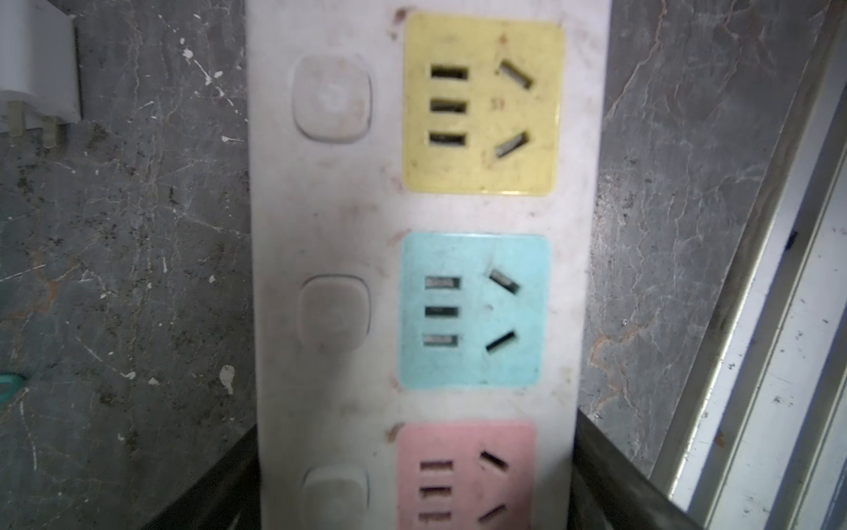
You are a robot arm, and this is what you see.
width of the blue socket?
around 2.9 centimeters
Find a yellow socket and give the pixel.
481,106
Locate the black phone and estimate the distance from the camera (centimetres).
I can't tell, because I don't see any black phone.
